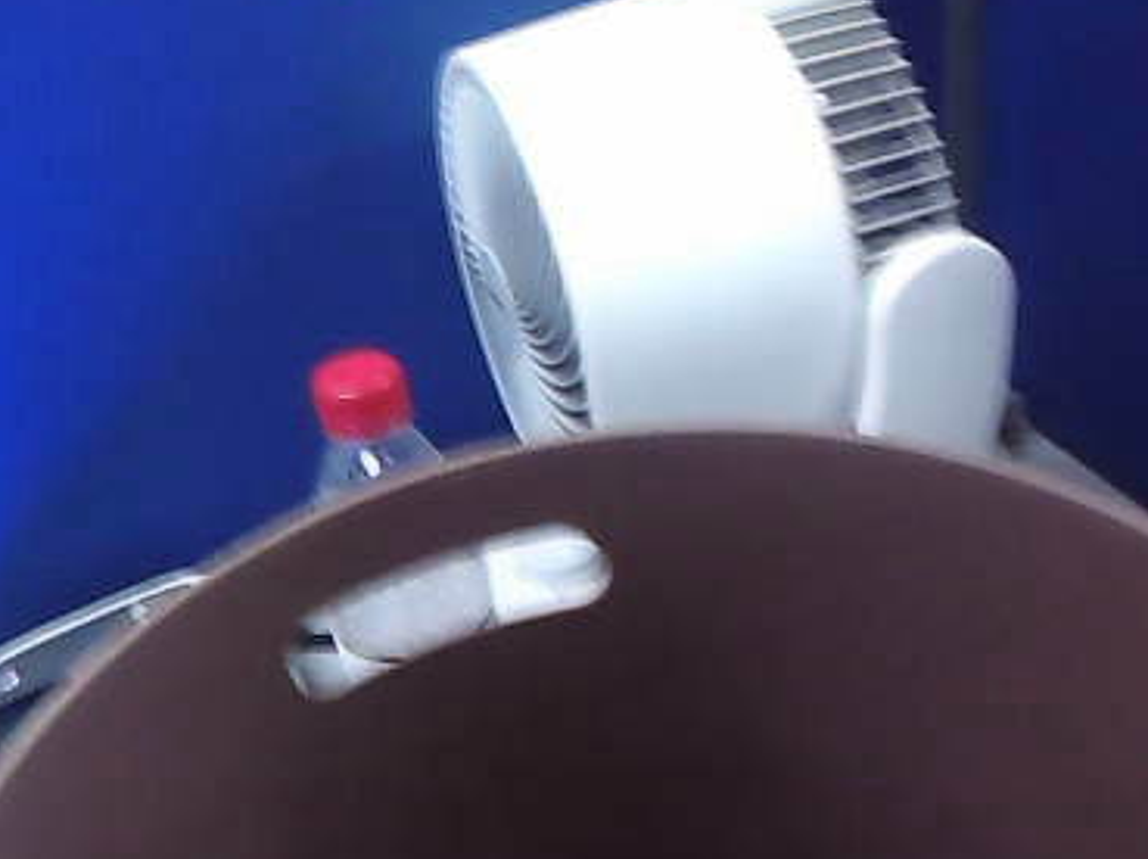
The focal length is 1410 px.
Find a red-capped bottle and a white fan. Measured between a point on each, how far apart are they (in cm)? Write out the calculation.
Red-capped bottle: pixel (365, 415), depth ≈ 49.0 cm
White fan: pixel (701, 210), depth ≈ 47.3 cm
Difference across the image ≈ 13.2 cm
Depth difference = 49.0 - 47.3 = 1.7 cm
Total distance = sqrt(difference across the image^2 + depth difference^2) = sqrt(13.2^2 + 1.7^2) = 13.3 cm
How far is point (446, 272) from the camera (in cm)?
67.9
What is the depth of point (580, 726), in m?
0.30
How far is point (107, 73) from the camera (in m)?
0.59
